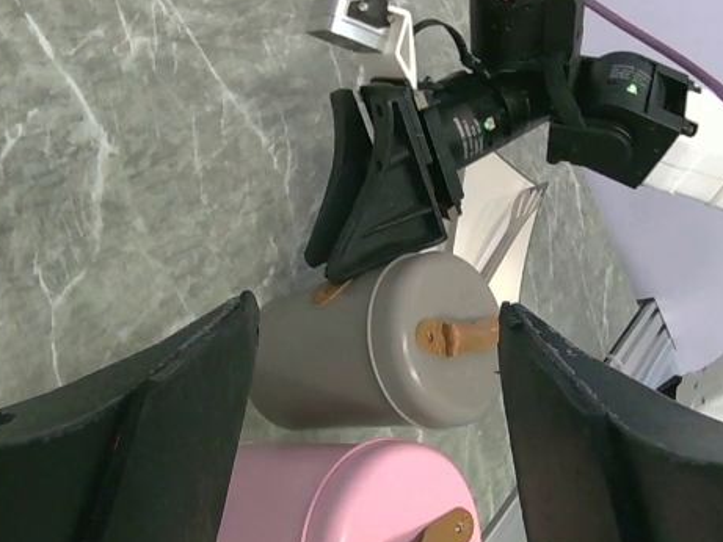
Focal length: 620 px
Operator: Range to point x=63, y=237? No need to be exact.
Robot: Approx. 392 millimeters.
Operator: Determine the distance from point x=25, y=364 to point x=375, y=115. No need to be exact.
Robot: Approx. 249 millimeters.
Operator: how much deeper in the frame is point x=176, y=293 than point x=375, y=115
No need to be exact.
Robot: Approx. 64 millimeters.
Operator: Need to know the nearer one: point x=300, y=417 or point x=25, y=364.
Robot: Point x=25, y=364.
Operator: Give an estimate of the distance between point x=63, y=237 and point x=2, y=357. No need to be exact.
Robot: Approx. 79 millimeters.
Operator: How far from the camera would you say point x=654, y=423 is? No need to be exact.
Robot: Approx. 77 millimeters.
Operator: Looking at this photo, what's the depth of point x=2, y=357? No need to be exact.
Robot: Approx. 359 millimeters.
